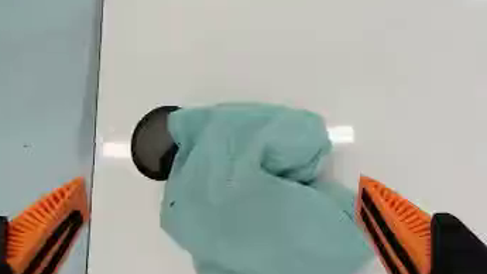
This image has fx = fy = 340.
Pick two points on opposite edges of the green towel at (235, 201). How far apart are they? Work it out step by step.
Real size ≈ 17.6 cm
Opposite edges: (161, 211), (343, 187)
Apparent size = √((343 - 161)² + (211 - 187)²) = 184 px
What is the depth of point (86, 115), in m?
1.320
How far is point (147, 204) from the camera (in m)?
0.364
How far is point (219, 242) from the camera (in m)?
0.286
